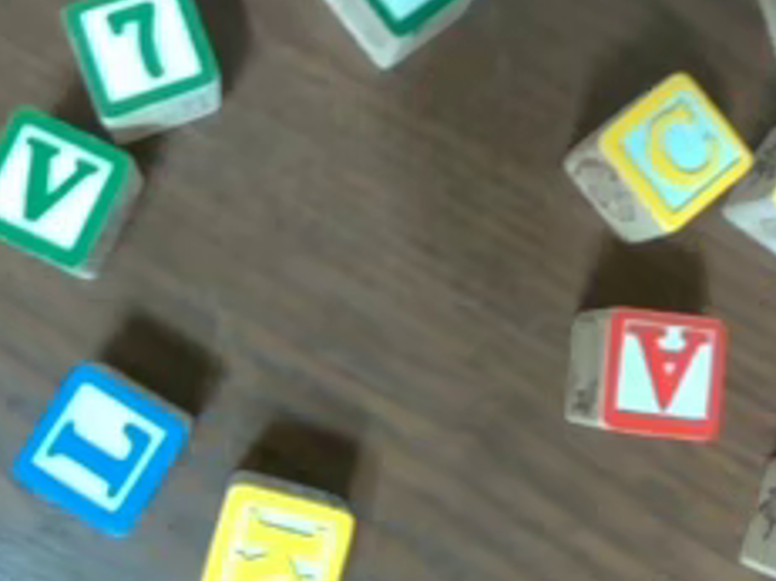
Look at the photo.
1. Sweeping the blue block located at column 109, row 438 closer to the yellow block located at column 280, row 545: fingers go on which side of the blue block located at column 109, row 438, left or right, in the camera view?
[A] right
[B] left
B
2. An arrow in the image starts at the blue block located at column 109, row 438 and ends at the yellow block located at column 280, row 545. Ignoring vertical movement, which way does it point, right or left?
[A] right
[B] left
A
